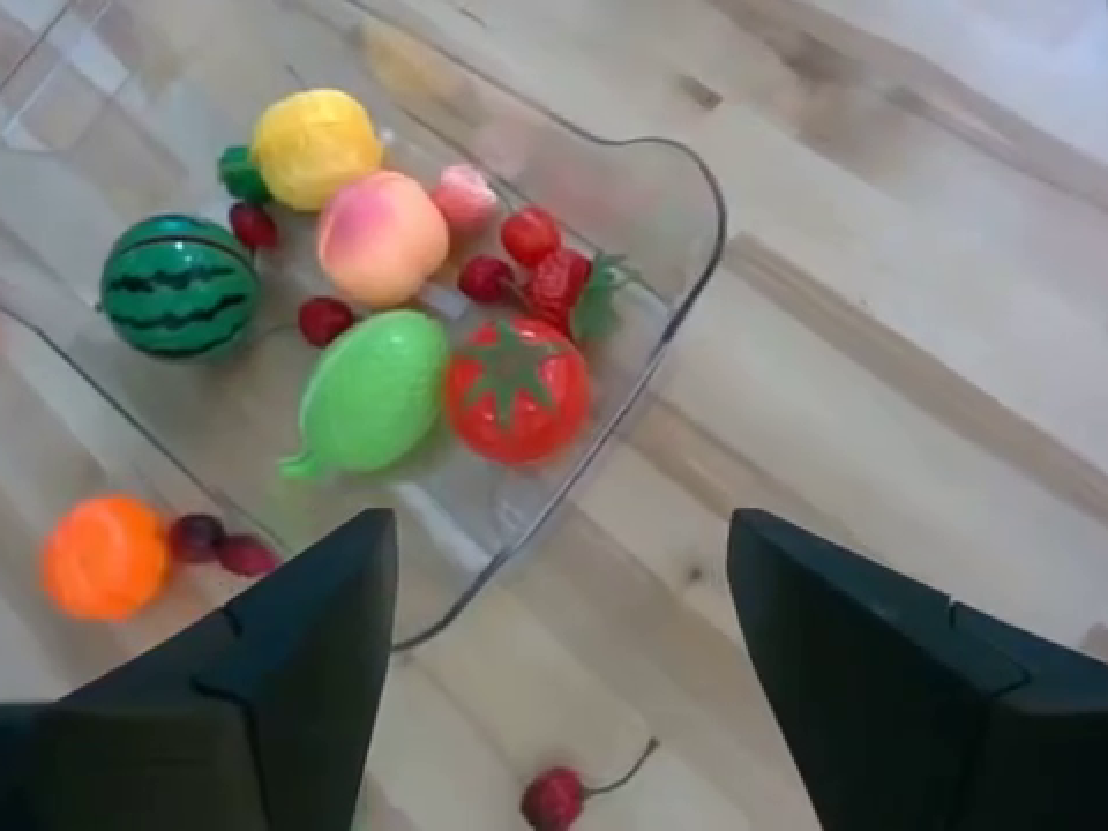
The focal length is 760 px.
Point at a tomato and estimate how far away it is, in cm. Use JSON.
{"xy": [518, 384], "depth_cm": 26.2}
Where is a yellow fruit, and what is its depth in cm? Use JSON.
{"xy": [317, 146], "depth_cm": 31.1}
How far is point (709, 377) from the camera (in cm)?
30.1
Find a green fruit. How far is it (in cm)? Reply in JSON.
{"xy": [368, 405], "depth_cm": 28.1}
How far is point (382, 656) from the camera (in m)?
0.09
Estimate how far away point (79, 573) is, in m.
0.30
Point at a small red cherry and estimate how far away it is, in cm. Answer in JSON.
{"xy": [326, 315], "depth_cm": 31.7}
